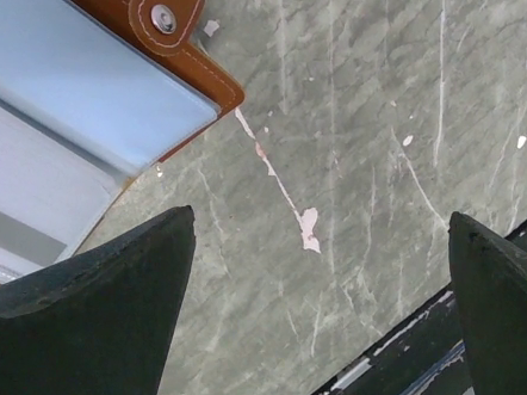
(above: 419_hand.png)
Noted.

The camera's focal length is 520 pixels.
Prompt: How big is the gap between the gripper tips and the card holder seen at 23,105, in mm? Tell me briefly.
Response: Something like 138 millimeters.

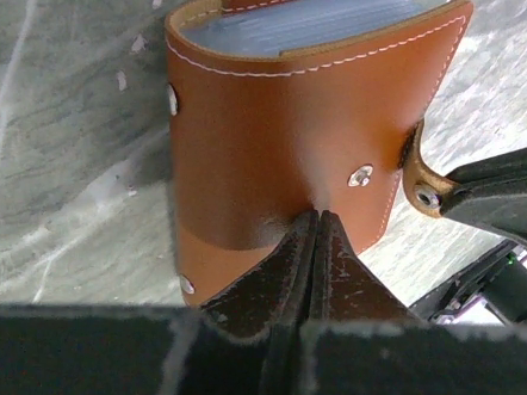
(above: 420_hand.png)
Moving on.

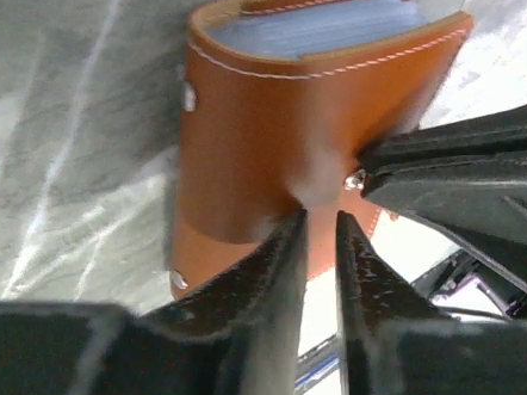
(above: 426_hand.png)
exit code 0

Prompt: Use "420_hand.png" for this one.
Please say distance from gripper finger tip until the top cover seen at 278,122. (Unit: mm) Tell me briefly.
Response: 50 millimeters in a straight line.

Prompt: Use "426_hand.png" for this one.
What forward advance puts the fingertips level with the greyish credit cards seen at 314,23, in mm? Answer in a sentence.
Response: It's 20 millimeters.

